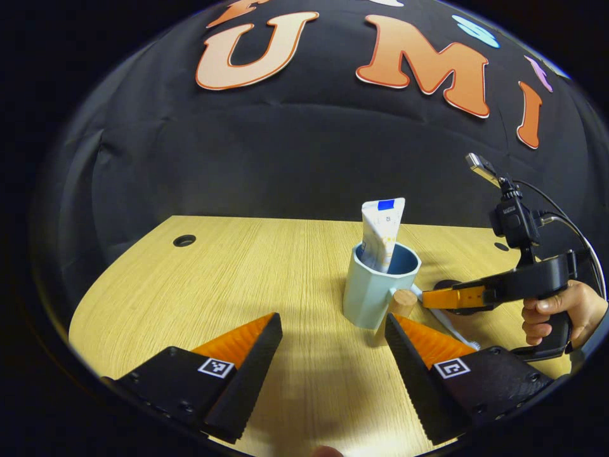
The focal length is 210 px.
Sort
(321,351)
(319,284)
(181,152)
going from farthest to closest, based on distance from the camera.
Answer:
(181,152), (319,284), (321,351)

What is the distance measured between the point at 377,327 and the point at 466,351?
17.0cm

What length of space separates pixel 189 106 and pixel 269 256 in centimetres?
48.1

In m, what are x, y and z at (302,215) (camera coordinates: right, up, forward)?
(-0.006, 0.039, 0.532)

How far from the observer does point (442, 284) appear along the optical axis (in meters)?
0.291

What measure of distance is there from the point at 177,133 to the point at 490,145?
0.856 metres

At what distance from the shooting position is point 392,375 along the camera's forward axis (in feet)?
0.506

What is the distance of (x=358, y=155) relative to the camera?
432 millimetres

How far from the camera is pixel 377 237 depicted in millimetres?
176

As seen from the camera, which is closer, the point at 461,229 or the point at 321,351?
the point at 321,351

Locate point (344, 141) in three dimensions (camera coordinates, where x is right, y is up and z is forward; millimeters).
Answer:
(84, 226, 415)

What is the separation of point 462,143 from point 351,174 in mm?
329

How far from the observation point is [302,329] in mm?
231

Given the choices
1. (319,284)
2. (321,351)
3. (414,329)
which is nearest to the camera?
(414,329)

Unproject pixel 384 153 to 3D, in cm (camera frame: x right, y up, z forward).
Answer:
(18.3, 20.2, 42.2)

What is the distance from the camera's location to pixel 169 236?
0.449m

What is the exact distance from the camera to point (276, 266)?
1.176 feet

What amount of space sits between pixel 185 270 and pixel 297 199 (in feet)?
1.053

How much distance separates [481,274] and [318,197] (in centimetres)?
44.3

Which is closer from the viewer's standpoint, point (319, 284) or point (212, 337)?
point (212, 337)

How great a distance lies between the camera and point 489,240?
16.88 inches

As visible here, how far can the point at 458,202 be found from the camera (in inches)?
18.34
